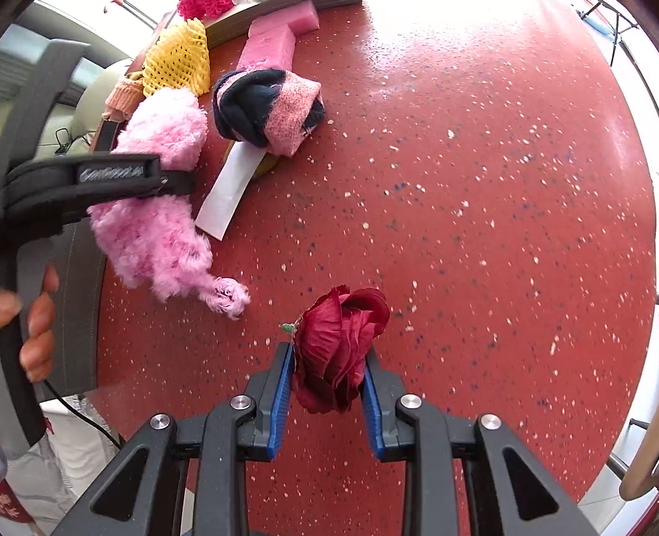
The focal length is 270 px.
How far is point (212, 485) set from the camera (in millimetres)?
40

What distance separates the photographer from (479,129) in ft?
0.48

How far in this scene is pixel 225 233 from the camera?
0.624 feet

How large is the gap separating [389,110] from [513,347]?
0.18 m

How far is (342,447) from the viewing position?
15.4 centimetres

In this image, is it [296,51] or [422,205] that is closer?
[422,205]

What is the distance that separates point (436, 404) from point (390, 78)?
0.754 feet

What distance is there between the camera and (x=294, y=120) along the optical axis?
0.476 ft

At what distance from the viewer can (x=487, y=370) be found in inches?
5.36

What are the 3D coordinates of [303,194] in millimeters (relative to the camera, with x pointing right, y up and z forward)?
(-17, 49, 177)

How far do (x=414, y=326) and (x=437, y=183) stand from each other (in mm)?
88

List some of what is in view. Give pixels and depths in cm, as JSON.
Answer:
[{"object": "red fabric rose", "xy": [340, 348], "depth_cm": 9.1}, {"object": "white paper strip", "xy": [229, 193], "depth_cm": 17.6}, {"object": "red speckled desk", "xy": [486, 180], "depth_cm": 14.5}]

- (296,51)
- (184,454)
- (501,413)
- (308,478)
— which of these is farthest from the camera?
(296,51)

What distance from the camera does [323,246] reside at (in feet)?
0.56

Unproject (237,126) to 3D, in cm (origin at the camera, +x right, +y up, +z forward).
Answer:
(-5.5, 8.7, 14.3)

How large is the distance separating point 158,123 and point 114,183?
81mm

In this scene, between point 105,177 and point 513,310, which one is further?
point 513,310

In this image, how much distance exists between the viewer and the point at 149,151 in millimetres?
131
